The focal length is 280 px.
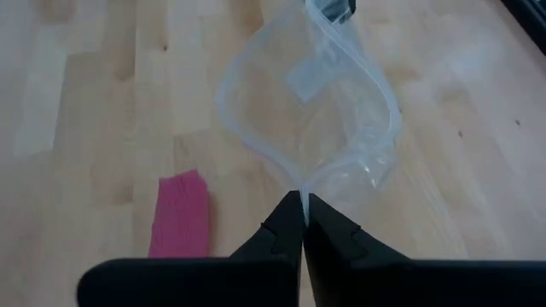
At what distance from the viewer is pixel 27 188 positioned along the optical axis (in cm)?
27.6

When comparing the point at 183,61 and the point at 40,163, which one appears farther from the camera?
the point at 183,61

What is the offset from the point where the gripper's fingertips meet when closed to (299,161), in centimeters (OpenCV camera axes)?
(1.4, -1.2, 18.4)

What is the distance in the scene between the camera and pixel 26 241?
0.25 m

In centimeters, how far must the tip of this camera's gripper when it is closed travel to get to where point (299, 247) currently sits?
4.3

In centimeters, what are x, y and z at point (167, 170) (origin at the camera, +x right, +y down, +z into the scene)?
(-11.1, 1.5, 28.5)

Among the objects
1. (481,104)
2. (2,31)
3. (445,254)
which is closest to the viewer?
(445,254)

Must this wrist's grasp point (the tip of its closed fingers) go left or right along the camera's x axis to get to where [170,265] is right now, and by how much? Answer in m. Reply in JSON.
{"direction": "left", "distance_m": 0.024}

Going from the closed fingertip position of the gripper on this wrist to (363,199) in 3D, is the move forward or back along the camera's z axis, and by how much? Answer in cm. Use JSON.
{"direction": "forward", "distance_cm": 16.5}

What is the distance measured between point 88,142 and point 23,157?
0.216ft

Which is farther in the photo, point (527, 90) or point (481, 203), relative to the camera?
point (527, 90)

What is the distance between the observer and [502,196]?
0.28m

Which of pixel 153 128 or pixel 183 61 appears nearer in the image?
pixel 153 128

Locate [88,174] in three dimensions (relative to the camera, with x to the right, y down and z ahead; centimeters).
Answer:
(-19.3, 2.0, 28.3)

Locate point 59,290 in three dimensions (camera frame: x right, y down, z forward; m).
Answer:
(-0.187, 0.117, 0.237)

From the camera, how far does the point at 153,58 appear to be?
1.147 feet

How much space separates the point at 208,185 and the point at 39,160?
0.18 meters

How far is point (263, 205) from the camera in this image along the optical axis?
270 mm

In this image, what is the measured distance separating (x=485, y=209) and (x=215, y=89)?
0.31m

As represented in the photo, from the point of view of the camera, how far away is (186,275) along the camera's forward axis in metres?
0.04

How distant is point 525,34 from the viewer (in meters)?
0.37

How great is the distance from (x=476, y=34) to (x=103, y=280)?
0.48 metres

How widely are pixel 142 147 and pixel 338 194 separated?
21.1cm

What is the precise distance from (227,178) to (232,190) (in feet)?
0.05

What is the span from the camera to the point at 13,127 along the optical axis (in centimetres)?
30.6

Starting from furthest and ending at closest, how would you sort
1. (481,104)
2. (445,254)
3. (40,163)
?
(481,104)
(40,163)
(445,254)

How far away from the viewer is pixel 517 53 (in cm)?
35.8
